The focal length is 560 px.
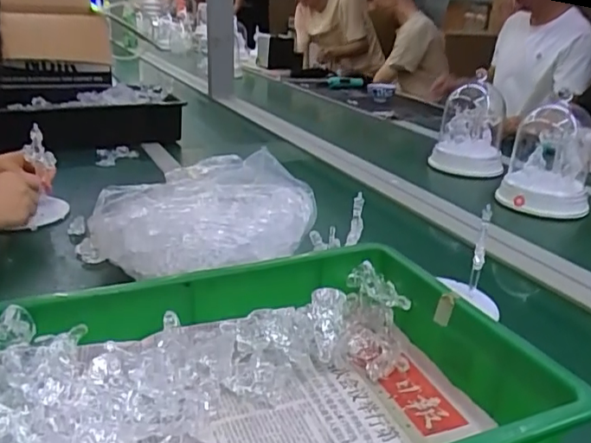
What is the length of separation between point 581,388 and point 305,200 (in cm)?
37.6

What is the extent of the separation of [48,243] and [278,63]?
5.244ft

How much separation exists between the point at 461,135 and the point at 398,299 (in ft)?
2.323

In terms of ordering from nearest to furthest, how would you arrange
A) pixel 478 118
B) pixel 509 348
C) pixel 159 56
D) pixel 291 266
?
pixel 509 348
pixel 291 266
pixel 478 118
pixel 159 56

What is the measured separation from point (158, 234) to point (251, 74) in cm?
155.5

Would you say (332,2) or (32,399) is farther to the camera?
(332,2)

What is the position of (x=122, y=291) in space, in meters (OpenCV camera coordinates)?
(-0.148, 0.060, 0.479)

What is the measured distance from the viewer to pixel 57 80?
143.3 cm

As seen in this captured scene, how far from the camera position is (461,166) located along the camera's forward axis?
118.8 centimetres

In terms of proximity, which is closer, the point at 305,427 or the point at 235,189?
the point at 305,427

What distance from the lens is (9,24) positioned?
1.326 metres

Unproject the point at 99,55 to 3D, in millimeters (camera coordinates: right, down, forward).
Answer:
(-491, -416, 1403)

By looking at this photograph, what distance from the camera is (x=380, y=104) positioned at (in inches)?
69.21

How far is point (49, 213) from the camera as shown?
868 millimetres

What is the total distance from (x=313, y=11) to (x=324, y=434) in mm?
1991

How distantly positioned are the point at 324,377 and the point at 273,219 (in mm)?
213

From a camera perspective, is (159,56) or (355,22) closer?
(355,22)

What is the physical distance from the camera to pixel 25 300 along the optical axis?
45.4cm

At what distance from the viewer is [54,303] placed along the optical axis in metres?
0.461

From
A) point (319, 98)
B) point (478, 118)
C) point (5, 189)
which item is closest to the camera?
point (5, 189)

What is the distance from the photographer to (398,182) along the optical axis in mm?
1094

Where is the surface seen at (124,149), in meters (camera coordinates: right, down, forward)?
(-0.369, -0.156, 1.206)

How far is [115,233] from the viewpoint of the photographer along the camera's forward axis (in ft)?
2.242
